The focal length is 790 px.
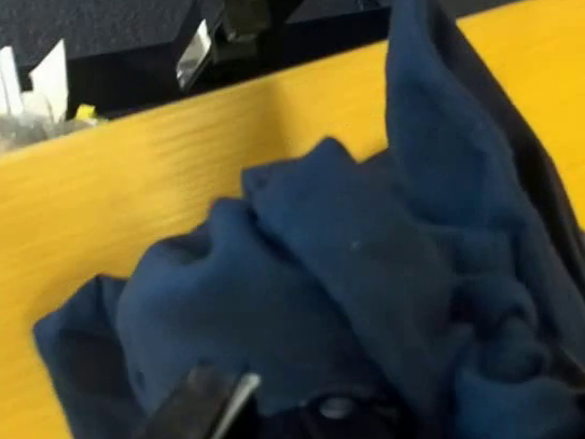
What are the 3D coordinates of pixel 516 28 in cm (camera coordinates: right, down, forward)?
(10.5, -8.9, 37.1)

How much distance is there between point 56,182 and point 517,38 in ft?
0.707

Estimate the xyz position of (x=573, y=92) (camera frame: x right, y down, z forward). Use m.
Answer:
(0.135, -0.061, 0.377)

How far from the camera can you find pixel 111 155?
315 millimetres

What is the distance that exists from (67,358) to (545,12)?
0.266 metres

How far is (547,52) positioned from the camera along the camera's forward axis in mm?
375

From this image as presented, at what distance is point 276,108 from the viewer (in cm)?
33.4

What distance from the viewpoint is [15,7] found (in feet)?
3.368

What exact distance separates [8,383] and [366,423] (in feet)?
0.705

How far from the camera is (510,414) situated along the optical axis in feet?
0.426

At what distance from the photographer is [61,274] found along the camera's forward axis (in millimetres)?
306

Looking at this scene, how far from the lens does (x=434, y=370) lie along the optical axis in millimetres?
146

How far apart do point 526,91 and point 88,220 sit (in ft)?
0.673

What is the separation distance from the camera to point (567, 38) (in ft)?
1.242

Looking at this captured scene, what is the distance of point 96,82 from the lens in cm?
79.6

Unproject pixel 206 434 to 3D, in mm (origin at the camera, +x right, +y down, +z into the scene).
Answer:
(-13, 31, 115)
